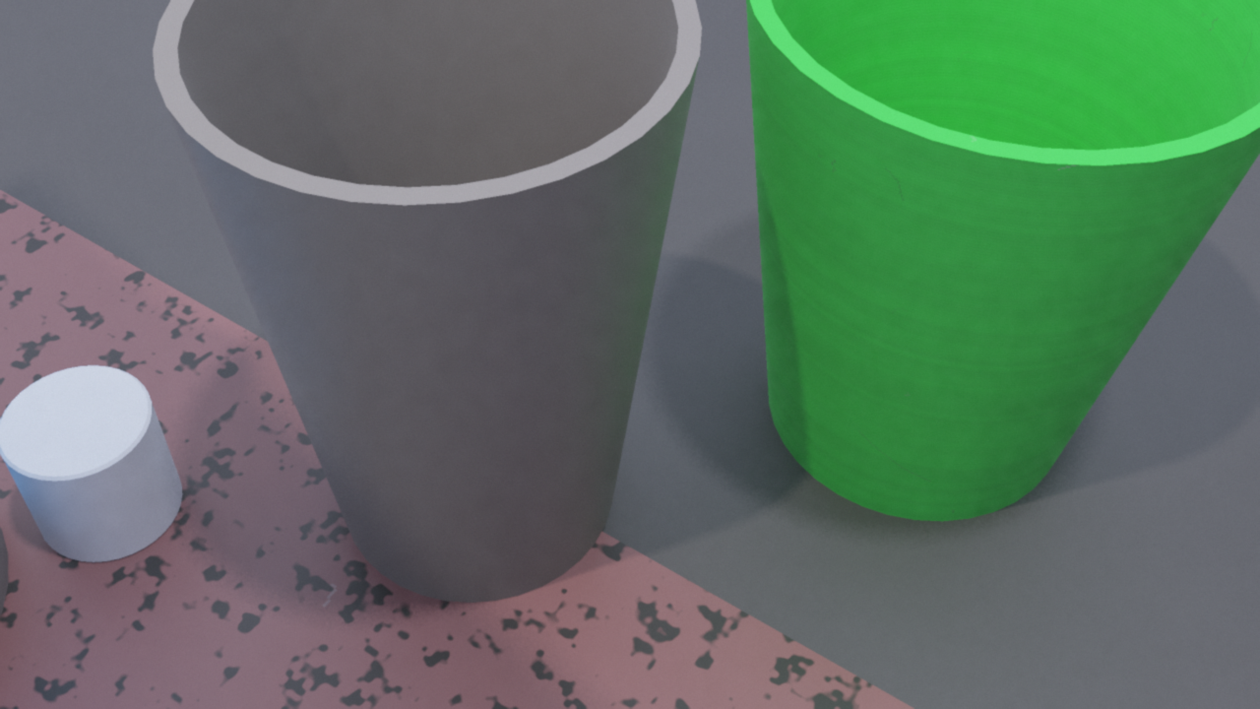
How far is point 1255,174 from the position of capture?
0.317 m

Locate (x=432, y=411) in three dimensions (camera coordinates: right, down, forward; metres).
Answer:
(-0.027, 0.008, 0.187)

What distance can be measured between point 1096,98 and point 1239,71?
0.034 meters

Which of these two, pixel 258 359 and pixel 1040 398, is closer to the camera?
pixel 1040 398

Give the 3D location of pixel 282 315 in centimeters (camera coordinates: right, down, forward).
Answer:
(-4.6, -0.5, 18.1)

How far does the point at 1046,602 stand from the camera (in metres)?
0.238

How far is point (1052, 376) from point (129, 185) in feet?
0.671

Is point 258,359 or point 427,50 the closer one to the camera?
point 427,50

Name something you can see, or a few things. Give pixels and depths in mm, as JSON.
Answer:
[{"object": "cylinder", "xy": [92, 463], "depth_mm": 222}]

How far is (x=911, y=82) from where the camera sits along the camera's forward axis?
0.822ft

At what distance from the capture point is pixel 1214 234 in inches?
11.91

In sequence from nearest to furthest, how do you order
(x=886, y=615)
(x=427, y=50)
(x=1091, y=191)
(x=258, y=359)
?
(x=1091, y=191), (x=427, y=50), (x=886, y=615), (x=258, y=359)

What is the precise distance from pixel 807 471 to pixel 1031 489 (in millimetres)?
41

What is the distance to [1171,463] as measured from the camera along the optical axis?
0.259 metres

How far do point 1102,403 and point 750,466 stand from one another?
7.2 centimetres

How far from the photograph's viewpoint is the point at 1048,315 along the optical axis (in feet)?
0.650

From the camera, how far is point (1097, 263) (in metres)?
0.189

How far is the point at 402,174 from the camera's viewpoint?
0.227m
